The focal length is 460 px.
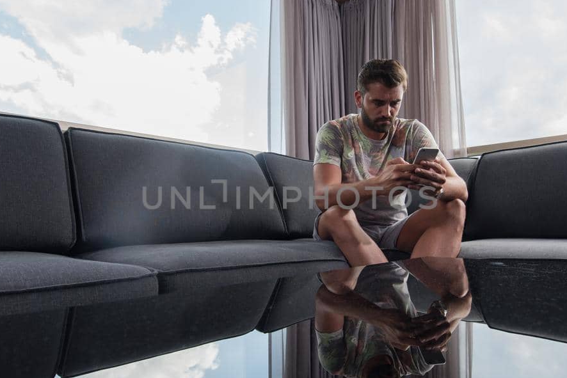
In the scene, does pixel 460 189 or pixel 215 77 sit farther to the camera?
pixel 215 77

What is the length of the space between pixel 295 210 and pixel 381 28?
2.41 m

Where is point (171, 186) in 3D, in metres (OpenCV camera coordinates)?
(-0.40, -0.01, 1.64)

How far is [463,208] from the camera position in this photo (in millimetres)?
1529

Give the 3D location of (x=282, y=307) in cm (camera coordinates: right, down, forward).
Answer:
(0, 13, 48)

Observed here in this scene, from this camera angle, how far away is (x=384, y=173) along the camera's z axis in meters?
1.50

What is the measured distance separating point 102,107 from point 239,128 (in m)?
1.11

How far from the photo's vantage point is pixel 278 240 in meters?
1.90

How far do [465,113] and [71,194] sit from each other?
114 inches

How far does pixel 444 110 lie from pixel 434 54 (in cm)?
44

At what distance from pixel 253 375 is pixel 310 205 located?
1.79m

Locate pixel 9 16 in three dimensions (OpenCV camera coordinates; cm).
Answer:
(-143, -90, 242)

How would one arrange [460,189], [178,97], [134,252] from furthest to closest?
[178,97] → [460,189] → [134,252]

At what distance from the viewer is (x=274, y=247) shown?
4.54 feet

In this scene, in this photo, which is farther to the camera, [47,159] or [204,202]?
[204,202]

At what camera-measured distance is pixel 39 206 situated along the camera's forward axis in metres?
1.28

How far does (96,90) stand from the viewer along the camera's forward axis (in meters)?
2.74

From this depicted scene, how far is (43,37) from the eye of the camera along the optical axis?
254cm

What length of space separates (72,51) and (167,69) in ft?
2.06

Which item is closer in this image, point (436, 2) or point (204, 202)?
point (204, 202)

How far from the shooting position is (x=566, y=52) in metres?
2.99

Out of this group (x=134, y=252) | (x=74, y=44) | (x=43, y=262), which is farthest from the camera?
(x=74, y=44)

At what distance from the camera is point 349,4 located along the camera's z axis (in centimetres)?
405
